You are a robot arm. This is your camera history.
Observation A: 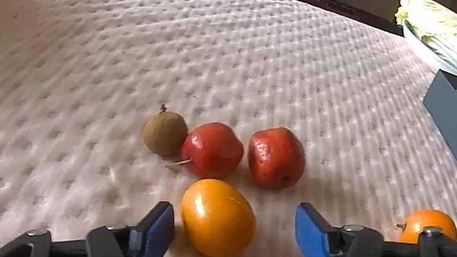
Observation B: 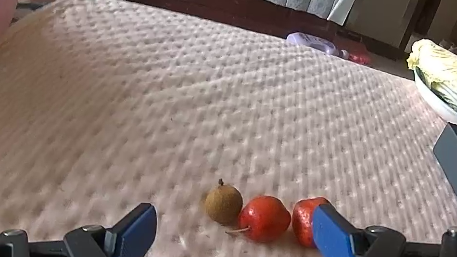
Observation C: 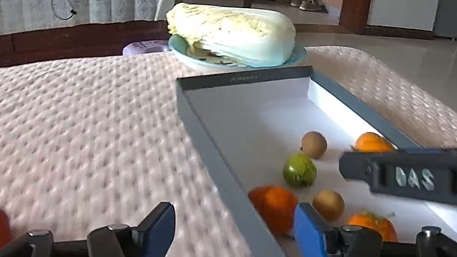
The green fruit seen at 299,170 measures 3 cm across.
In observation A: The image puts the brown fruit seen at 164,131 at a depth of 19 cm.
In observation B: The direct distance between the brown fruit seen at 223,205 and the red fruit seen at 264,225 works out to 3 cm.
